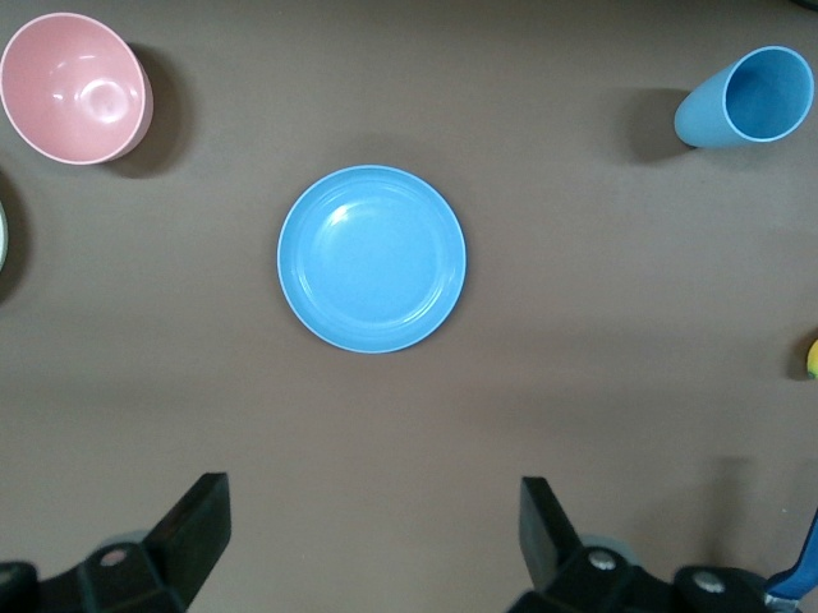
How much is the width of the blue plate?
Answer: Looks like 199 millimetres.
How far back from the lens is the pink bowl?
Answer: It's 505 millimetres away.
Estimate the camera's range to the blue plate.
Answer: Roughly 536 millimetres from the viewpoint.
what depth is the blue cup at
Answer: The depth is 477 millimetres.
